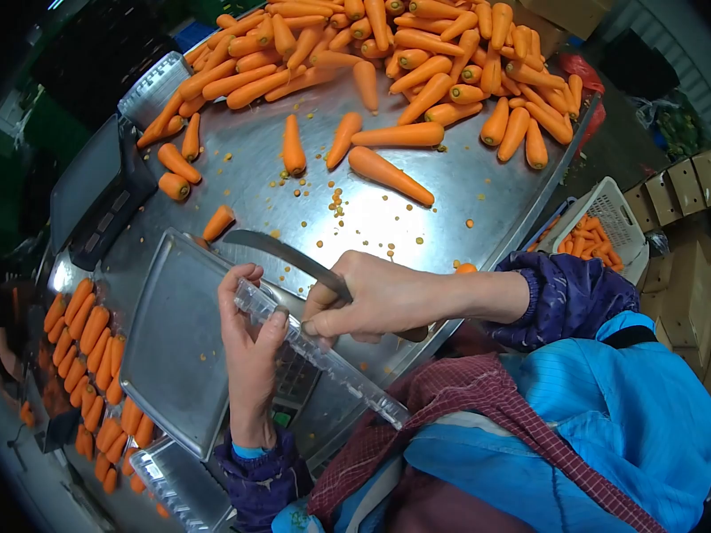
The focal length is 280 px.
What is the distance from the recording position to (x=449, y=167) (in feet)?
1.672

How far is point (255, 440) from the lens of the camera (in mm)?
219

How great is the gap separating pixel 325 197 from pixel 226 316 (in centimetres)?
33.2

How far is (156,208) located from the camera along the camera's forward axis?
515 millimetres

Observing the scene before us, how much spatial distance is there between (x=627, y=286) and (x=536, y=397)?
146 mm

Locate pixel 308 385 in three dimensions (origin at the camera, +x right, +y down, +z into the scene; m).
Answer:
(-0.081, 0.198, 0.424)

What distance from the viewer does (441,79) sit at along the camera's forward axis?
0.457 m

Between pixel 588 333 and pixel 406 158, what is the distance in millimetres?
448

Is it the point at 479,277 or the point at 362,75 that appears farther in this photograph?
the point at 362,75

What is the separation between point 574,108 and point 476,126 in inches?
14.26

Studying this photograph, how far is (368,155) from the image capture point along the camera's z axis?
46.9cm

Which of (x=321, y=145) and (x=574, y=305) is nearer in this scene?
(x=574, y=305)

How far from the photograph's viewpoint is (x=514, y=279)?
0.196 metres

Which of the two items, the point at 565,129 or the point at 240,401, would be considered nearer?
the point at 240,401

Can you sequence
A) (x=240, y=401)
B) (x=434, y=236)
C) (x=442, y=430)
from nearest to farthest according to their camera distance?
(x=442, y=430) → (x=240, y=401) → (x=434, y=236)

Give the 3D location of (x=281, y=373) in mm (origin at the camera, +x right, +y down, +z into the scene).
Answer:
(-120, 170, 406)

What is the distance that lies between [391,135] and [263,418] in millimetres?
499

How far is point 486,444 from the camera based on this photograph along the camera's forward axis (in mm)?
137

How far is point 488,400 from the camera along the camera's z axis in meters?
0.174

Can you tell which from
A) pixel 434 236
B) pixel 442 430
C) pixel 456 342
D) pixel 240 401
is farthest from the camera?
pixel 434 236

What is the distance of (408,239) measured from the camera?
49.0 centimetres

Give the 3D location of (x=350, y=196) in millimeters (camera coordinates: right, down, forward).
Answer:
(-11, -131, 503)

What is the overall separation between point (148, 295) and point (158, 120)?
42.8 centimetres
